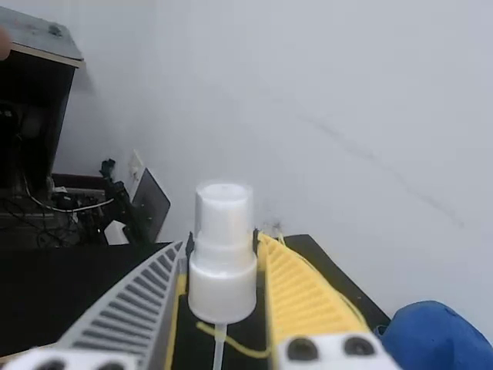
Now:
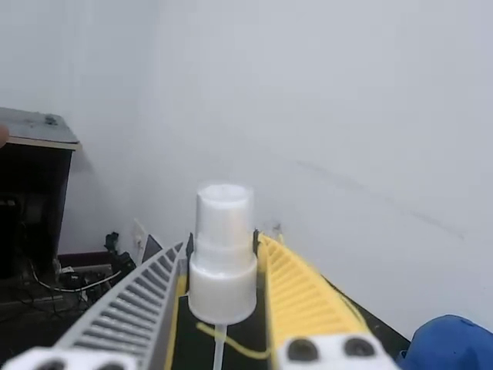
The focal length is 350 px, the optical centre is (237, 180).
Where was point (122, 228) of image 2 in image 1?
[120, 156]
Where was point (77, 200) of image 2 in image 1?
[76, 121]
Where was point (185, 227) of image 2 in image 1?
[183, 166]
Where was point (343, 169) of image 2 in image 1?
[357, 136]
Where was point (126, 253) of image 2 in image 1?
[121, 183]
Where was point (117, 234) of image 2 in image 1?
[114, 162]
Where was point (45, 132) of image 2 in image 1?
[48, 42]
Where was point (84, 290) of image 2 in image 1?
[75, 212]
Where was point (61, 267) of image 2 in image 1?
[54, 186]
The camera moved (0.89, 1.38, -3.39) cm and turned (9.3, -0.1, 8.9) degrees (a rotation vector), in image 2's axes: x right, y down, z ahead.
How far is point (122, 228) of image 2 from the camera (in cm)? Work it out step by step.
Same point in image 1: (120, 156)
Lens distortion: small
Corrected for the turn = (120, 156) rotated by (-9.3, 0.1, -8.9) degrees = (122, 231)
Disparity in y = 231 - 228 = 3 px, too small to triangulate
Estimated depth: about 170.6 cm
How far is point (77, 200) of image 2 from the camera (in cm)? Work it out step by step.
Same point in image 1: (76, 121)
Lens distortion: small
Corrected for the turn = (76, 121) rotated by (-9.3, 0.1, -8.9) degrees = (75, 203)
Disparity in y = 203 - 200 = 3 px, too small to triangulate
Estimated depth: about 167.1 cm
